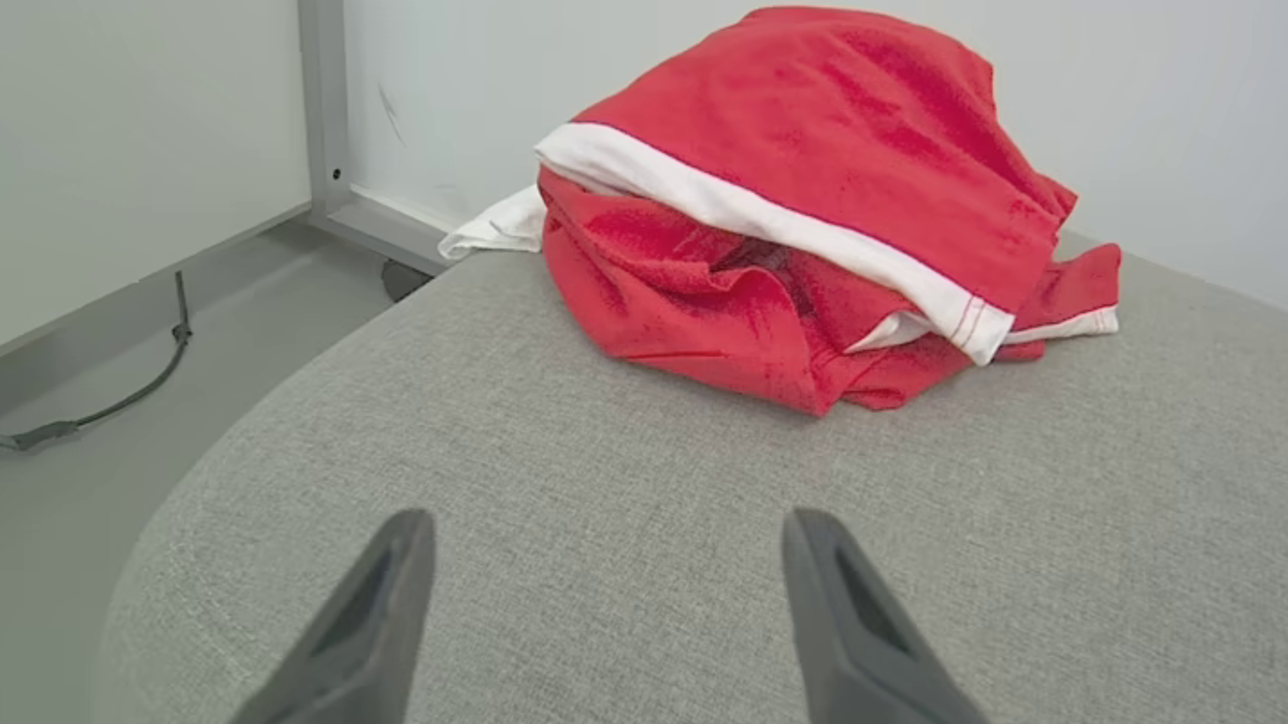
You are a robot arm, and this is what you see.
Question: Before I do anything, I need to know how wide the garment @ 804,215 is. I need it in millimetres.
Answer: around 199 millimetres

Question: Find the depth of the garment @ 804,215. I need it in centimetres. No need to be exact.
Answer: around 33 centimetres

